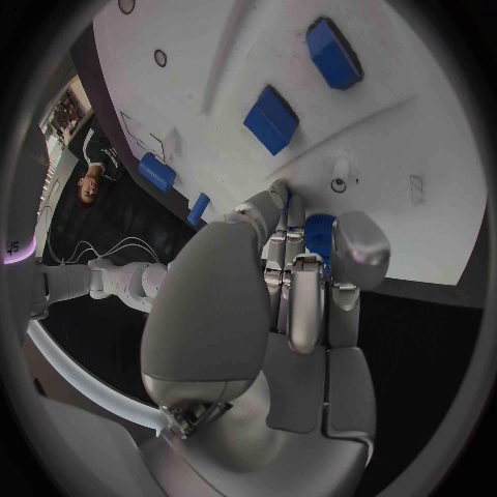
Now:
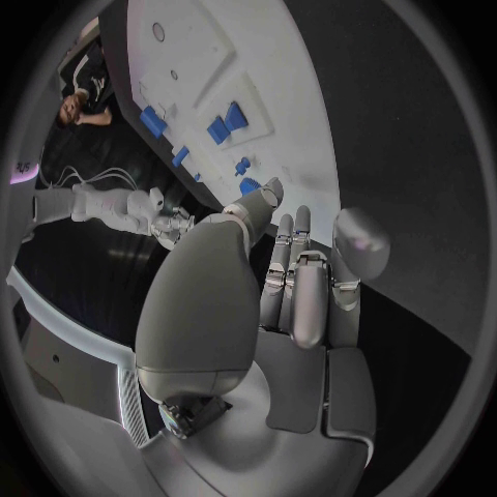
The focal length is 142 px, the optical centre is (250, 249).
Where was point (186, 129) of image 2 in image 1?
[200, 165]
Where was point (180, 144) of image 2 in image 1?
[196, 192]
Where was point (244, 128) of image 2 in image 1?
[343, 94]
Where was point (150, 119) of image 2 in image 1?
[151, 169]
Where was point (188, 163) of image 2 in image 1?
[211, 215]
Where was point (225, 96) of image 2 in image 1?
[284, 19]
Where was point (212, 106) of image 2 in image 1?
[247, 67]
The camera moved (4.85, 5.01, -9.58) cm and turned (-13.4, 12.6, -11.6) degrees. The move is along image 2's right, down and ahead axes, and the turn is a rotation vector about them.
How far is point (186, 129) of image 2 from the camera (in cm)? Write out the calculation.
Match in image 1: (200, 165)
Lens distortion: too large to triangulate
Depth by eye ≈ 21.5 cm
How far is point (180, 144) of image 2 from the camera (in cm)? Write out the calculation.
Match in image 1: (196, 192)
Lens distortion: too large to triangulate
Depth by eye ≈ 25.2 cm
